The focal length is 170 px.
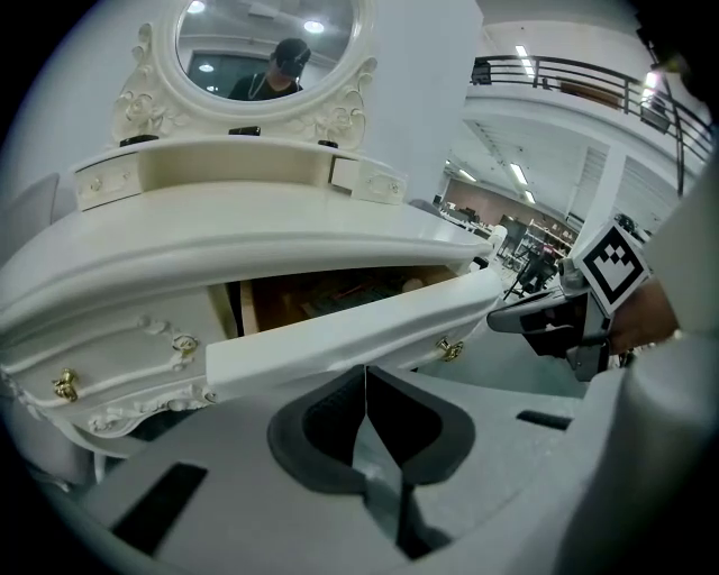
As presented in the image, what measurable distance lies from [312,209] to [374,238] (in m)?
0.08

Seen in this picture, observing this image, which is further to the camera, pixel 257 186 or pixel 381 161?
pixel 381 161

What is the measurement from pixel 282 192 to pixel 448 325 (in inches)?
11.27

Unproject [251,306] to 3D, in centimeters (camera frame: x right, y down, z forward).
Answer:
(-8.8, 1.7, 11.9)

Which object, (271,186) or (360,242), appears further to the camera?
(271,186)

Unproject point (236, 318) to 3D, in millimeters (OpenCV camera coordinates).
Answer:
(-127, 34, 146)

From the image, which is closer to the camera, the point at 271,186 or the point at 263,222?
the point at 263,222

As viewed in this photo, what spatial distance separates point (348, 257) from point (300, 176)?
0.35 metres

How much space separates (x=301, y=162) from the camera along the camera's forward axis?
319 millimetres

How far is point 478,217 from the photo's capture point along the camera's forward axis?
15.200 feet

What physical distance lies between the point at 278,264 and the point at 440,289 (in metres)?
0.15

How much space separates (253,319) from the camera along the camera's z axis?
112mm

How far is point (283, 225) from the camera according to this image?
0.360ft

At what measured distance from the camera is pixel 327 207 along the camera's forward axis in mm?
188

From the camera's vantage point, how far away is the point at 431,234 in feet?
0.66

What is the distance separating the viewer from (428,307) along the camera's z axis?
0.14 metres

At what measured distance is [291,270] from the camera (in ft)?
0.37
